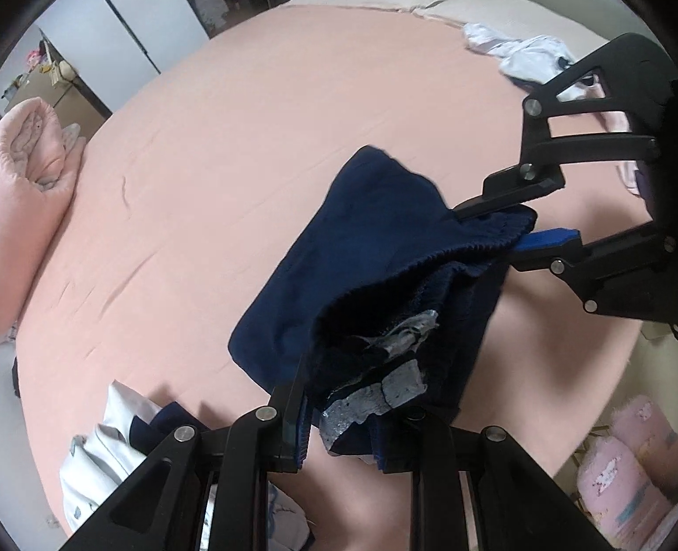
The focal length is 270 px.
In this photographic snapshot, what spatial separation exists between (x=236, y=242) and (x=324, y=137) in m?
0.15

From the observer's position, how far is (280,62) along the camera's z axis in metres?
0.39

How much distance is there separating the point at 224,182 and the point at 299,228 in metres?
0.13

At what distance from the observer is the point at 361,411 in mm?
83

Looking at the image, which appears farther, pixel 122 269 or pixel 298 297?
pixel 122 269

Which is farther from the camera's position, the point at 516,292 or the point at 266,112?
the point at 266,112

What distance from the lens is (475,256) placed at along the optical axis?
0.12 metres

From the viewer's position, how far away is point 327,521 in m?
0.15

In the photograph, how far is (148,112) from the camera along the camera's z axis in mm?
481

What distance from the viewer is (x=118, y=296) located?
270mm

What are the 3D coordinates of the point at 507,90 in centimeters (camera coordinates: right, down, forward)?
(24.0, -26.9, 26.4)

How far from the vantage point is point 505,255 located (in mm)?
110

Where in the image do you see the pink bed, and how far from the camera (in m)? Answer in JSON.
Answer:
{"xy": [237, 135], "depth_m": 0.318}

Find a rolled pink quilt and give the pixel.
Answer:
[26,184]

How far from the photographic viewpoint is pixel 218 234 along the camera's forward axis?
261 millimetres

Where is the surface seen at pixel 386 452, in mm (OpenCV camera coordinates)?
(14, 50, 64)

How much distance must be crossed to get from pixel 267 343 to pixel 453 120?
299 mm

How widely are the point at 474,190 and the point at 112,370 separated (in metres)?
0.45

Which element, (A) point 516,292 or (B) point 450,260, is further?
(A) point 516,292
